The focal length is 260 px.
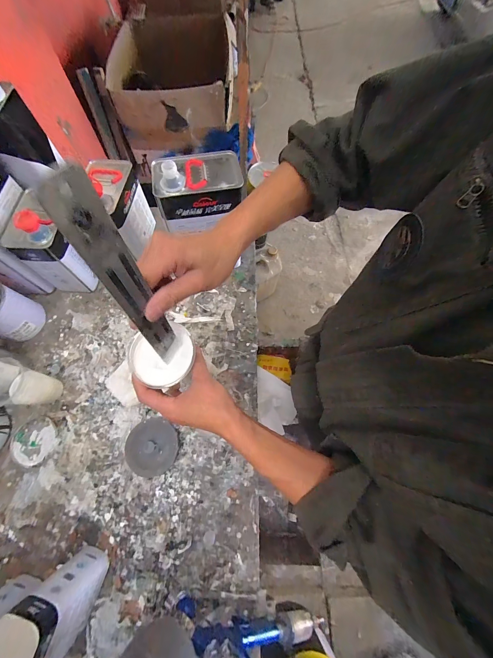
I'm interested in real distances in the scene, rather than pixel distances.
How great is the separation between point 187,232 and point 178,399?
0.364 metres

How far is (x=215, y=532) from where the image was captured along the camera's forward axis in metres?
0.504

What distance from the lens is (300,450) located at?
330 mm

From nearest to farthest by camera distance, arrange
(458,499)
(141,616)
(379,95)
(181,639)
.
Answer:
(458,499)
(379,95)
(181,639)
(141,616)

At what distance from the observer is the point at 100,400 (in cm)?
56.7

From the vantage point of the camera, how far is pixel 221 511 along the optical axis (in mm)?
513

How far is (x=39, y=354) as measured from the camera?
0.611 m

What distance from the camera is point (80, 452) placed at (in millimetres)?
534

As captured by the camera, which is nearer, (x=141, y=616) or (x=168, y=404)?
(x=168, y=404)

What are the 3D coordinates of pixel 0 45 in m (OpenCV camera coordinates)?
(-0.518, -0.598, 0.489)

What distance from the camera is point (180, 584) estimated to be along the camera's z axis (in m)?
0.465

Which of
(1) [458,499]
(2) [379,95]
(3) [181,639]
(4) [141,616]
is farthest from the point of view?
(4) [141,616]

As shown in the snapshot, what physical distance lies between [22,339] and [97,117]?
0.758 meters

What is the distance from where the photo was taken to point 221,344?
624mm

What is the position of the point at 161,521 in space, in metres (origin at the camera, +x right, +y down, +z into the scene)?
(-0.160, 0.353, 0.501)

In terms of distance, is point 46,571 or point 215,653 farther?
point 46,571

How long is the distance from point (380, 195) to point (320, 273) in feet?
4.633

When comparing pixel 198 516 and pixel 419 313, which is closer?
pixel 419 313

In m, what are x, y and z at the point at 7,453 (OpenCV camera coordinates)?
(-0.495, 0.254, 0.534)

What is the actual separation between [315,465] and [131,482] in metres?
0.393

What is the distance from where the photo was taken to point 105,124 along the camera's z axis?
81.9 cm

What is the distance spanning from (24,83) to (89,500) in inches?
36.62

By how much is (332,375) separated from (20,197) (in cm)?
72.7
